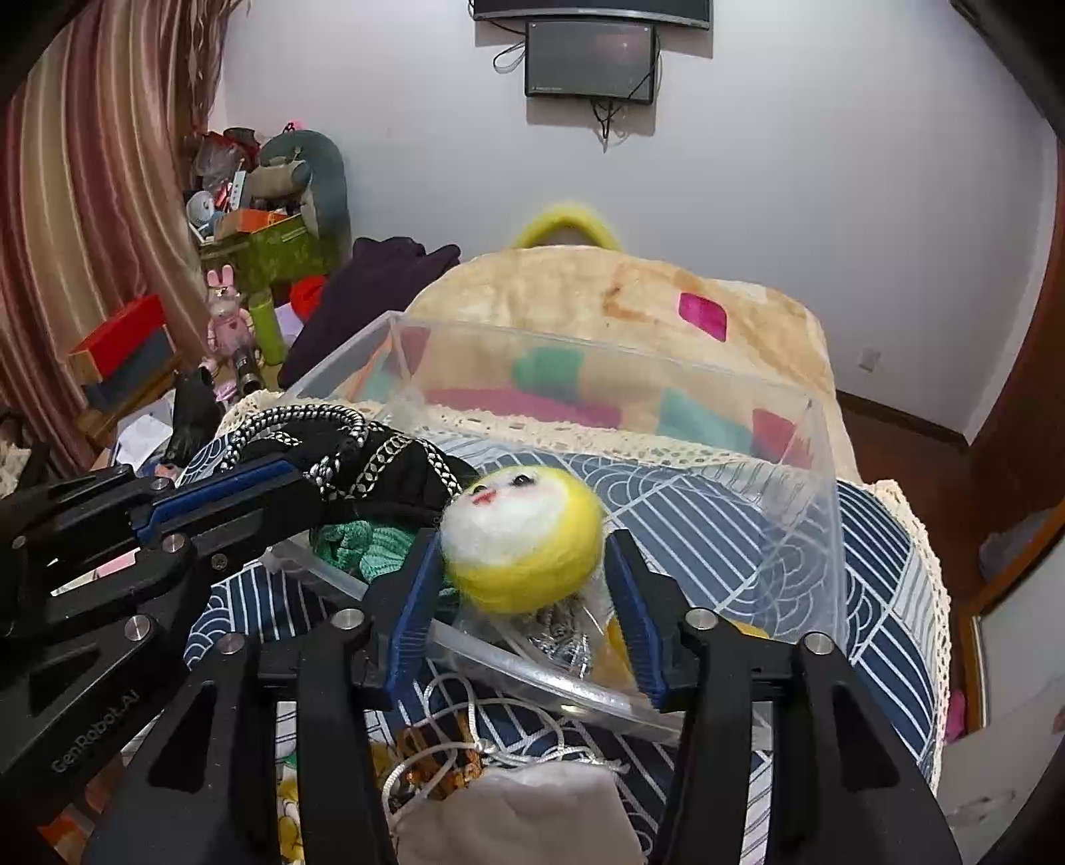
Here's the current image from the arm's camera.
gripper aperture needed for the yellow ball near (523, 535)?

4.5 centimetres

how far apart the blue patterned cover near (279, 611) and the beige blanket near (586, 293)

57.3 centimetres

